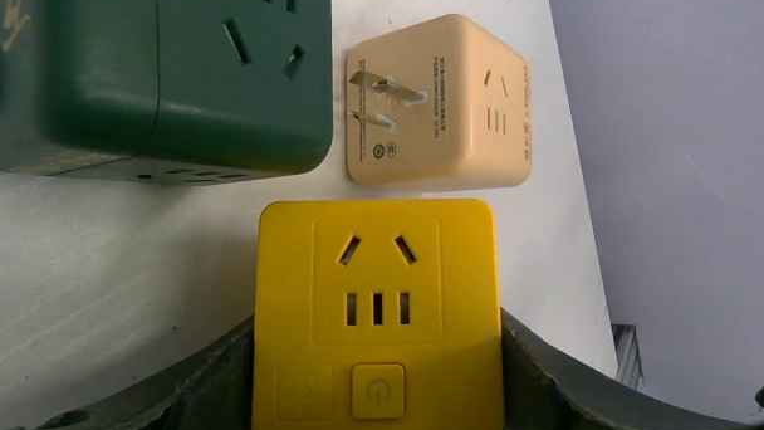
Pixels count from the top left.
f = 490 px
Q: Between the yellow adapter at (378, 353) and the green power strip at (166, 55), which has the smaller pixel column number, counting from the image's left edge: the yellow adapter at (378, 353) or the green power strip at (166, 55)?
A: The green power strip.
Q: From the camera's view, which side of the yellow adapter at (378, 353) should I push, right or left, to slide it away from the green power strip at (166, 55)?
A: Left.
